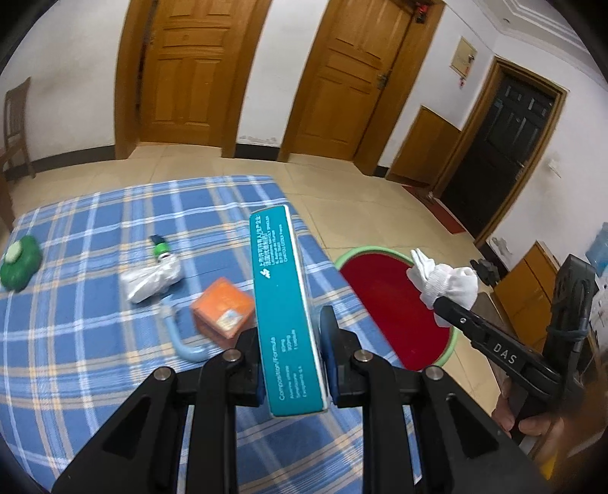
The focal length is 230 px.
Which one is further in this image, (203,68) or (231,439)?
(203,68)

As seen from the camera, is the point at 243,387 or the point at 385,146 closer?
the point at 243,387

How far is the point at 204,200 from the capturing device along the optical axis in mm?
352

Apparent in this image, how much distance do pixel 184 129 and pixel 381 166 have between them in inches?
73.92

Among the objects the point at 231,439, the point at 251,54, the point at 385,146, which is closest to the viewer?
the point at 231,439

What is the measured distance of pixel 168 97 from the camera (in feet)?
4.40

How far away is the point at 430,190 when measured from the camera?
2402 mm

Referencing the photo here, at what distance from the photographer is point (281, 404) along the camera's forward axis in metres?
0.07

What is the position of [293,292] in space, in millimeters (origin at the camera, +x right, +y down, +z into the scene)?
(-3, 16, 90)

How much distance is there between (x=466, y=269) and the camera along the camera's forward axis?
0.18 meters

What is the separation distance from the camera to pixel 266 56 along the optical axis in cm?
114.1

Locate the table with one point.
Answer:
(76, 342)

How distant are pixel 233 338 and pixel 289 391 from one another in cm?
11.9

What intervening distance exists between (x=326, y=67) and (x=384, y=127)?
77.0 cm

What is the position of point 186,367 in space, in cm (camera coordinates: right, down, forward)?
(-10.7, 10.9, 18.0)

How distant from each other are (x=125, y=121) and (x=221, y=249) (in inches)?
69.67

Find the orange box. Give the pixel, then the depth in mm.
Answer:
(224, 312), 181 mm

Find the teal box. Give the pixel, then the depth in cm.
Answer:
(283, 300), 8.8 cm

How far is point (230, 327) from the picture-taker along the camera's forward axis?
17.4 cm

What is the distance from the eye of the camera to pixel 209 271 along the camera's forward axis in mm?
263
